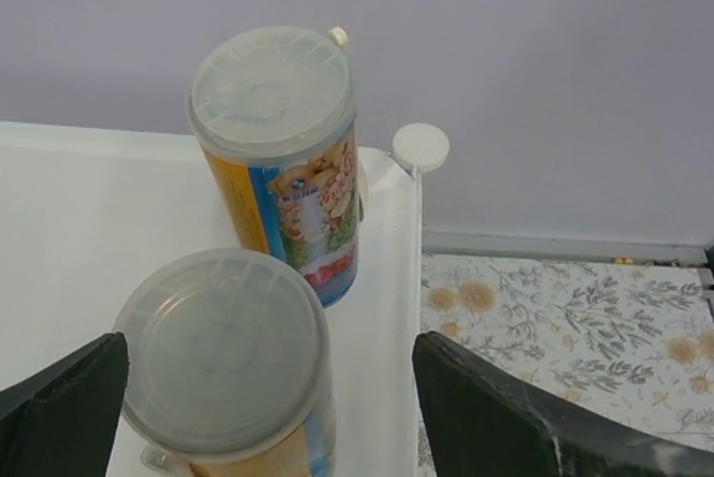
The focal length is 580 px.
In the camera image, which side of the round white corner knob @ (420, 144) is the hand on: right or left?
Left.
Reply with right or left: which side of the round white corner knob @ (420, 144) is the tall can @ (273, 94) on in the image?
Left.
Against the tall can @ (273, 94), is the round white corner knob @ (420, 144) nearer to or farther from the camera? Reply closer or farther.
Farther.
